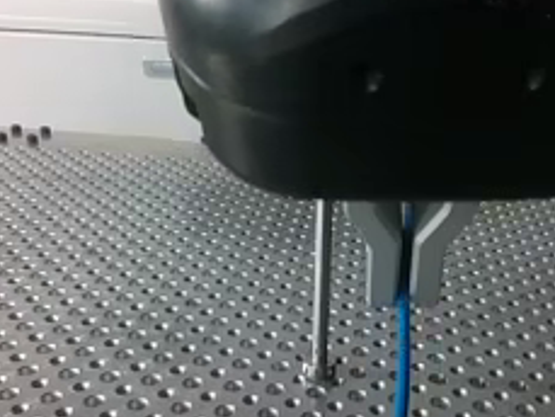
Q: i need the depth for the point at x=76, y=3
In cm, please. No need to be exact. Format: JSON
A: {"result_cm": 141}
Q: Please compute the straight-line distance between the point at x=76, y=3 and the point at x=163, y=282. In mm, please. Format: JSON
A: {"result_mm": 1073}
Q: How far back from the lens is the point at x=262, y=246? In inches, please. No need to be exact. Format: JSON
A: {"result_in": 20}
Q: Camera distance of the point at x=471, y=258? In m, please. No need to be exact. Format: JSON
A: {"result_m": 0.50}
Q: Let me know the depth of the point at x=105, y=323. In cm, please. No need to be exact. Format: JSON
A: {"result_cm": 41}
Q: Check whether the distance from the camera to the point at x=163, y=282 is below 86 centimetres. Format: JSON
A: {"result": true}
